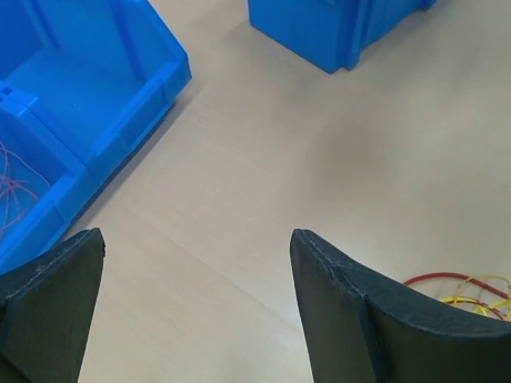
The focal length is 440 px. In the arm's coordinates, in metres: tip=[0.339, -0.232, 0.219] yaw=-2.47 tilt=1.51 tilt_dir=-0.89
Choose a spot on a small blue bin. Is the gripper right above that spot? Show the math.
Small blue bin: pixel (70, 47)
Spot straight below the gripper: (246, 373)
Gap right in the image: about -0.187 m
Gap up in the image: about 0.364 m
Image right, in the arm's axes = (cos(yaw), sin(yaw)) = (cos(-2.47), sin(-2.47)) = (-0.783, -0.622)
Image up, in the arm's axes = (-sin(yaw), cos(yaw)) = (0.622, -0.783)
Move = gap right * image right + gap up * image up = -0.187 * (-0.783, -0.622) + 0.364 * (0.622, -0.783) = (0.373, -0.169) m
Goal = tip + move = (0.339, -0.232) + (0.373, -0.169) = (0.712, -0.401) m
Distance to move = sqrt(0.373^2 + (-0.169)^2) = 0.409 m
Lined up (within 0.02 m)? 0.409 >= 0.02, so no
